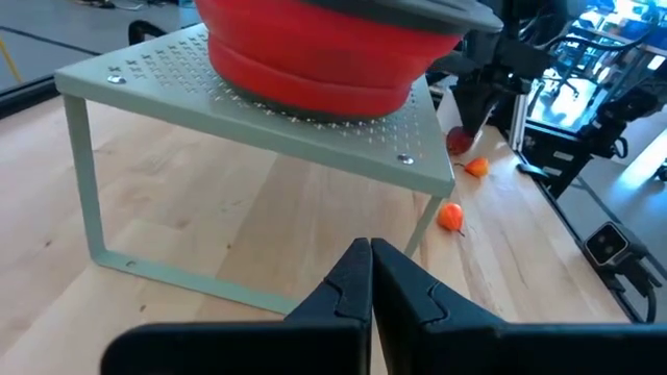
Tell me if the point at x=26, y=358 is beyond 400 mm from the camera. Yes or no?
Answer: No.
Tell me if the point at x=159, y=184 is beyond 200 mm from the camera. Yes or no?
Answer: Yes.
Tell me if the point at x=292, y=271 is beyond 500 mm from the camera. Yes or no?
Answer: No.
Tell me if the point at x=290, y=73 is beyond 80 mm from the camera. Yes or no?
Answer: Yes.
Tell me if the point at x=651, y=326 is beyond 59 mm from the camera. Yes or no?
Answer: No.
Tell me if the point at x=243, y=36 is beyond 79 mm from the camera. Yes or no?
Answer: Yes.
